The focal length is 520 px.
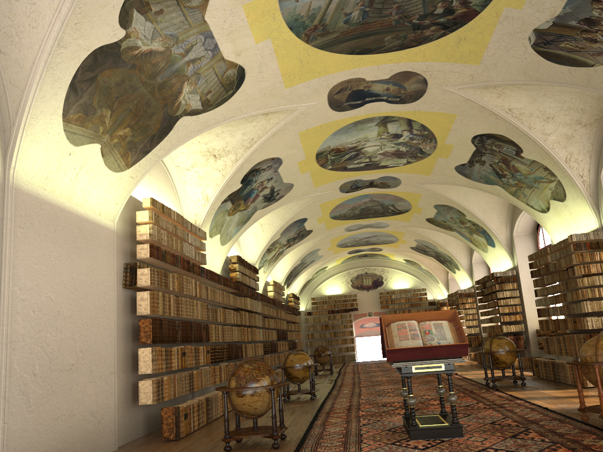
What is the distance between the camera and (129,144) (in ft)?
31.6

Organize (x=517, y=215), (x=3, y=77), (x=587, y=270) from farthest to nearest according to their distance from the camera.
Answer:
(x=517, y=215) → (x=587, y=270) → (x=3, y=77)

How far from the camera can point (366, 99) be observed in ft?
43.1

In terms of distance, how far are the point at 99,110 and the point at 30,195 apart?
1785 mm

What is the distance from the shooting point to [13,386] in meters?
6.77

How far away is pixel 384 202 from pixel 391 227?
17.6 ft

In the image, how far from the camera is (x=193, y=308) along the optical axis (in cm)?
1275

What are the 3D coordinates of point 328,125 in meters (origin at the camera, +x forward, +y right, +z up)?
(14.30, 0.75, 3.04)

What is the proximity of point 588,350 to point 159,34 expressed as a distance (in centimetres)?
842

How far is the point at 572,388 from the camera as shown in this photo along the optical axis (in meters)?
13.1

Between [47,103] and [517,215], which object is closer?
[47,103]

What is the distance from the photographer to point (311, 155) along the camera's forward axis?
16.1 m

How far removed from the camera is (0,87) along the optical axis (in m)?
7.07

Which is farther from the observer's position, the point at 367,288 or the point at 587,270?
the point at 367,288

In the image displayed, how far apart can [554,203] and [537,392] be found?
5.82 m

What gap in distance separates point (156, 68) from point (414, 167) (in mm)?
11536

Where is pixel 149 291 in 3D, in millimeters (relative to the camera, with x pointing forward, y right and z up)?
(10337, -3002, -1093)

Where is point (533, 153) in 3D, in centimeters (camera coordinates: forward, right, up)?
(1413, 629, 225)

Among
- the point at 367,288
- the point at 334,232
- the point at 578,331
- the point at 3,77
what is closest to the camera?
the point at 3,77

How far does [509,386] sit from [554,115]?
7.31m

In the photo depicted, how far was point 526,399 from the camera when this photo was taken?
11720mm

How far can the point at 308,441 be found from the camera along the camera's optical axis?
8.64 meters
